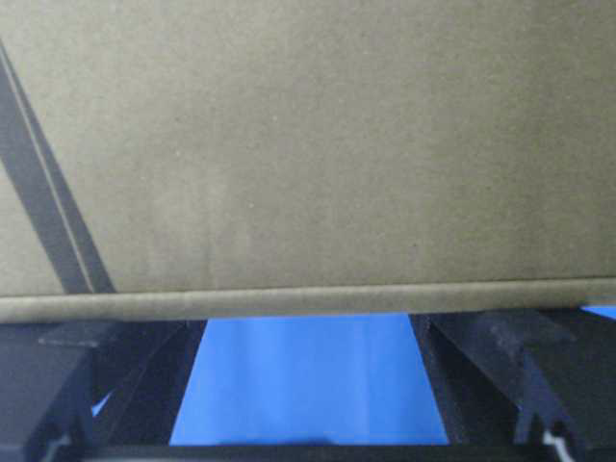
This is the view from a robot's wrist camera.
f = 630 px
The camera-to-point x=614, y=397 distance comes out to 3 in.
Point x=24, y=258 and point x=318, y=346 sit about 16 in from each other.
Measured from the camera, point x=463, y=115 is 4 in away.
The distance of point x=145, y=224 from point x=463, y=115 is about 2 in.
